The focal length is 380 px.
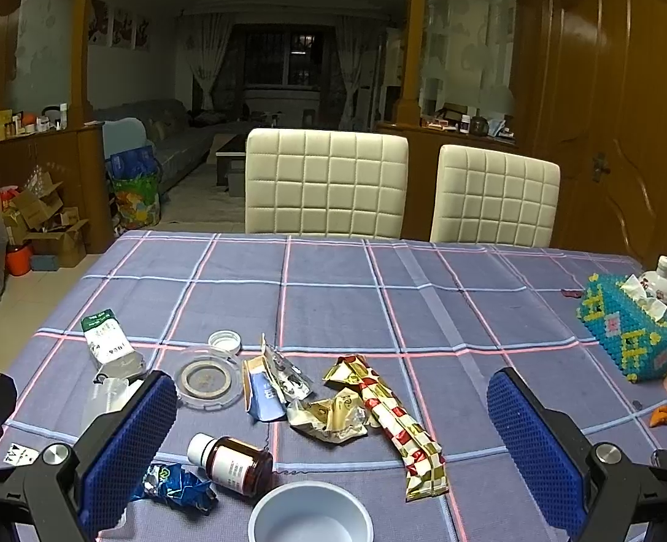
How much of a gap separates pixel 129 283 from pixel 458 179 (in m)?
0.778

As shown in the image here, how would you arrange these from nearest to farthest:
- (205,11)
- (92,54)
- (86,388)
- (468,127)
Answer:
(86,388), (468,127), (92,54), (205,11)

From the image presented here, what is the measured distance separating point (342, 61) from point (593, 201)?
471.1 cm

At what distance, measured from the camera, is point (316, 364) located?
1.477 ft

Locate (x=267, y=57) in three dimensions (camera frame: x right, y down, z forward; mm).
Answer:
(-1006, -3257, 5070)

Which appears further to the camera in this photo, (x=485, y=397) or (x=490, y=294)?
(x=490, y=294)

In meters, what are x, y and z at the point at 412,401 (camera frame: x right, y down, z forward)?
(0.089, 0.147, 0.404)

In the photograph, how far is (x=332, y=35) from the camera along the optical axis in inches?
195.38

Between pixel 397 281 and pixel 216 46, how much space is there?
19.334ft

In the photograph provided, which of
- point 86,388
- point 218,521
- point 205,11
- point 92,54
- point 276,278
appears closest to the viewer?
point 218,521

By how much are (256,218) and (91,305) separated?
0.484m

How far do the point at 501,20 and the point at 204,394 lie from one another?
2802mm

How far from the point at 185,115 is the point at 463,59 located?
4546 mm

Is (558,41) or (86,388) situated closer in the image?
(86,388)

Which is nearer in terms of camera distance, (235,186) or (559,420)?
(559,420)

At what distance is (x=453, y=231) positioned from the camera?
3.114ft

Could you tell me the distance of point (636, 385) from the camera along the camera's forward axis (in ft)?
1.374

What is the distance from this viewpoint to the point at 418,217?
6.870 ft

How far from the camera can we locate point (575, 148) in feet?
5.290

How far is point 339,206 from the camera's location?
36.65 inches

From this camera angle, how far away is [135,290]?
553 millimetres

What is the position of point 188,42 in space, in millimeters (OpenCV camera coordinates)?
(-2275, -3609, 4869)

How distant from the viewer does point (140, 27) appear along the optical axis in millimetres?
3617
